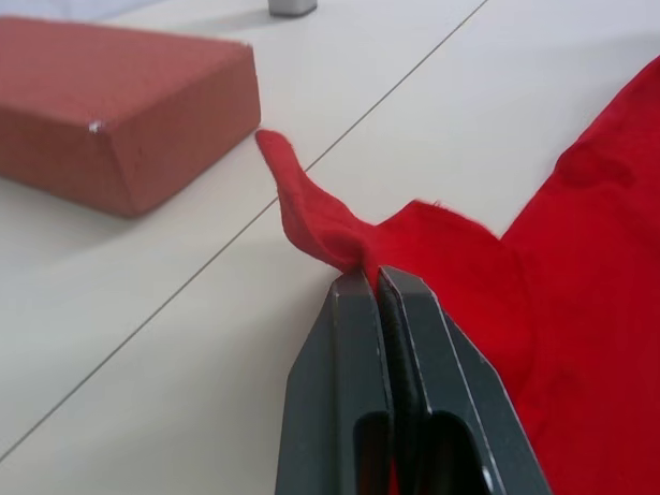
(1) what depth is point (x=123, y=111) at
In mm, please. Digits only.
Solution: 192
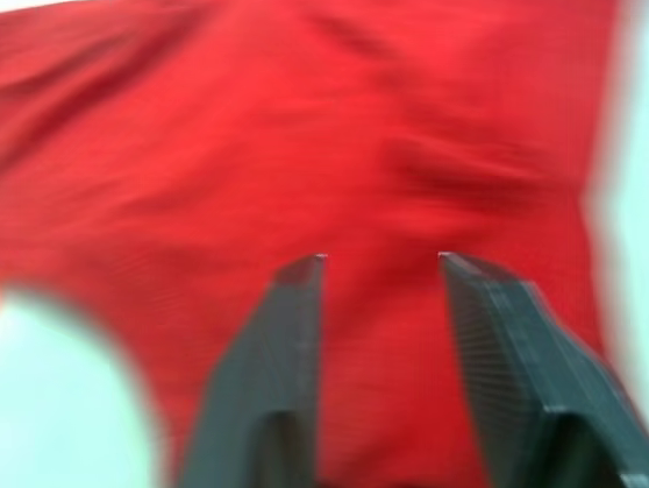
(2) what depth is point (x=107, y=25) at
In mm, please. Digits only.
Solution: 265
